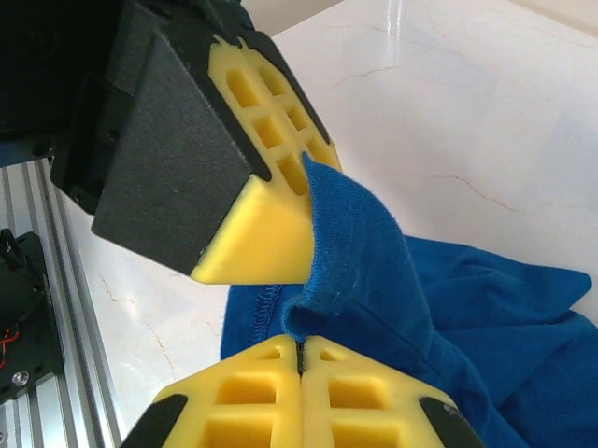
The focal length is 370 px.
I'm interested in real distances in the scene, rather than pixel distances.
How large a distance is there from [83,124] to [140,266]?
0.344 meters

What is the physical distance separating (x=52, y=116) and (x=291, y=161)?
6.1 centimetres

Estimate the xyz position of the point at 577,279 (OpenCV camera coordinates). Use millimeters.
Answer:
(213, 42, 276)

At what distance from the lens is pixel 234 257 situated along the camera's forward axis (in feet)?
0.288

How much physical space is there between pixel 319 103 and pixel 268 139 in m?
0.434

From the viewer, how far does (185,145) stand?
0.079m

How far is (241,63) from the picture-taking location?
9.2 centimetres

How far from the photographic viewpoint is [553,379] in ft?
0.821

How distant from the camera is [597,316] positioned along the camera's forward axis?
0.302 meters

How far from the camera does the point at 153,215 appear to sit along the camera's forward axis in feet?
0.297

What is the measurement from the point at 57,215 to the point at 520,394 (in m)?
0.540

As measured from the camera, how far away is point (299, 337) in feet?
0.291

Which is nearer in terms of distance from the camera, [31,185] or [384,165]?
[384,165]

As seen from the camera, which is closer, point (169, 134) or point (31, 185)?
point (169, 134)

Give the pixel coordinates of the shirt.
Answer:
(375, 272)

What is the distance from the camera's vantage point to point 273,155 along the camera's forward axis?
8.6cm

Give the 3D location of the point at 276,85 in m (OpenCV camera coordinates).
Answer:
(-0.006, -0.041, 0.107)

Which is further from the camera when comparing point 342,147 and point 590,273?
point 342,147
